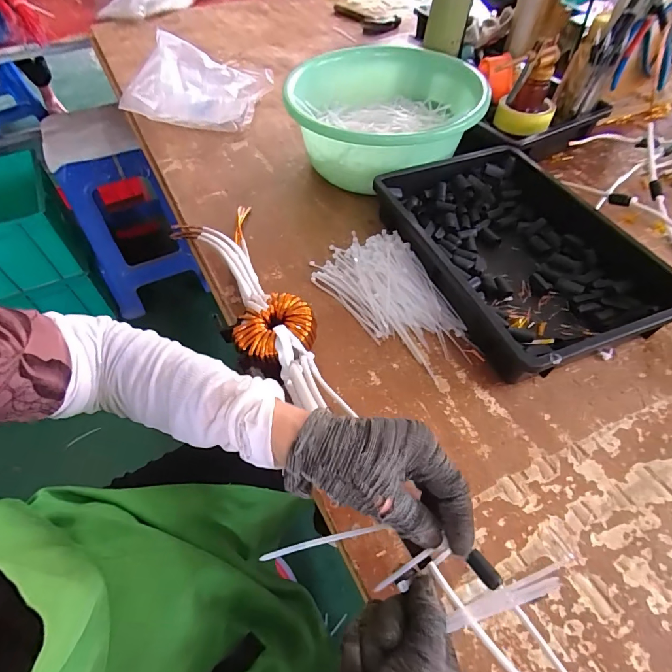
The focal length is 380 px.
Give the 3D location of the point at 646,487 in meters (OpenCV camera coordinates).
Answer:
(0.302, 0.151, 0.373)

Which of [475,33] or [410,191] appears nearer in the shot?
[410,191]

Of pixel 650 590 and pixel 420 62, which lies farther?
pixel 420 62

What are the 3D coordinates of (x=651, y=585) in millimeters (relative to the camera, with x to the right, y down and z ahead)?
(269, 215, 317)

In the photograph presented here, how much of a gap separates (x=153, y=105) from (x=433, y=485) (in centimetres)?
84.9

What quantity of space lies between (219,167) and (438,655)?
0.757 meters

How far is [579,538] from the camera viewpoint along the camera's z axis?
341 mm

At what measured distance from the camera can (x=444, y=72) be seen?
71.1cm

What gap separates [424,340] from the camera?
478 mm

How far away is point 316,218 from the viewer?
2.098ft

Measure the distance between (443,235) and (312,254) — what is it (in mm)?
194

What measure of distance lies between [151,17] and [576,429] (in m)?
1.483

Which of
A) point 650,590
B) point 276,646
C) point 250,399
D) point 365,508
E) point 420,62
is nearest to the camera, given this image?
point 365,508

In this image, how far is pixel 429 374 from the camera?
1.486 ft

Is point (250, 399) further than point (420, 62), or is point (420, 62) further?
point (420, 62)

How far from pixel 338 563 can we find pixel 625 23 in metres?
1.204

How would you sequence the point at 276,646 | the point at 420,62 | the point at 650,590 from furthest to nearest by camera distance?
the point at 420,62 → the point at 276,646 → the point at 650,590

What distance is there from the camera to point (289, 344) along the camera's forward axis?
1.364 ft

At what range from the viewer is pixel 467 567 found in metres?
0.321

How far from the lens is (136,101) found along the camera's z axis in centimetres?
76.0

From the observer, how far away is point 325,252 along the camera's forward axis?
1.912ft

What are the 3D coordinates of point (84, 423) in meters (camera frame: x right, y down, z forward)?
(-0.321, 0.114, 0.465)

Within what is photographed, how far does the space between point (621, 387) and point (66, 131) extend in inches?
58.31
